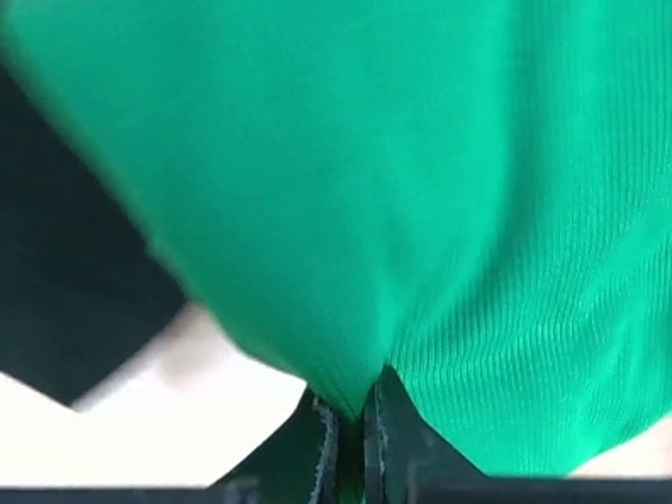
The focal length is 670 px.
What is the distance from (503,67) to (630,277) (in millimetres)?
61

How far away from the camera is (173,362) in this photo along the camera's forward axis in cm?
27.4

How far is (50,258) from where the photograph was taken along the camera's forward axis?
0.244 meters

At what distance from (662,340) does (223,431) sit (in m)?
0.191

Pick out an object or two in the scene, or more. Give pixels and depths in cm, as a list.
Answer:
- green cloth (508, 173): 13.1 cm

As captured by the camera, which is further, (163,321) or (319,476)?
(163,321)

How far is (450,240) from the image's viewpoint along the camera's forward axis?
0.130 m

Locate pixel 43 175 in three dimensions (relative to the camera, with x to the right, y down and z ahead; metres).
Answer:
(-0.102, -0.026, 0.240)

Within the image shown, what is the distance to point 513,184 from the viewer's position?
0.434 ft

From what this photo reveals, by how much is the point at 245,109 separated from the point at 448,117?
37 millimetres

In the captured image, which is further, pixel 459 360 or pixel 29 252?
pixel 29 252

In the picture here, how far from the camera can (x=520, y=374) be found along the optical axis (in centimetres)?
15.1

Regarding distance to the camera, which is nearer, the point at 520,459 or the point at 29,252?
the point at 520,459

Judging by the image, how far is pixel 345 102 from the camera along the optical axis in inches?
4.51

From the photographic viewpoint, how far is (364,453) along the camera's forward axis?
10.1 centimetres

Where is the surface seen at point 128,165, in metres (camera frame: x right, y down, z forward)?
(-0.034, -0.014, 0.112)

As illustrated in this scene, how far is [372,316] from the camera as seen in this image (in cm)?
12.7
